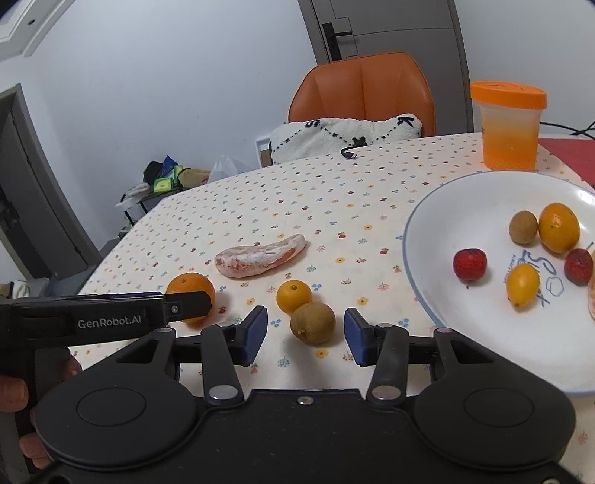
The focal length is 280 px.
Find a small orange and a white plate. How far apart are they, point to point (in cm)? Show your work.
Small orange: at (294, 296), depth: about 18.3 cm
White plate: at (428, 238), depth: about 17.7 cm
Gap in the image plane: about 9.9 cm
Depth gap = 18.3 - 17.7 = 0.6 cm
Total distance = sqrt(gap in the image plane^2 + depth gap^2) = sqrt(9.9^2 + 0.6^2) = 9.9 cm
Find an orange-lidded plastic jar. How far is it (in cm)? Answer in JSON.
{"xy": [508, 126], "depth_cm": 22.8}
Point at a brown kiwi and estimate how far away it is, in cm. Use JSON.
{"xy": [313, 322], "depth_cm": 15.9}
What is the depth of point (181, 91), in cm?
145.0
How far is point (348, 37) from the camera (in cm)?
119.1
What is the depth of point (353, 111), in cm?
80.5
